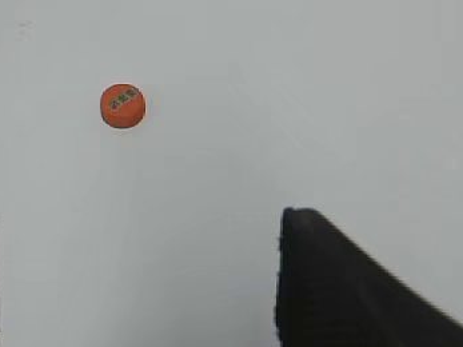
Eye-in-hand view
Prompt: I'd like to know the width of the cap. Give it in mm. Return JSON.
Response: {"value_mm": 28}

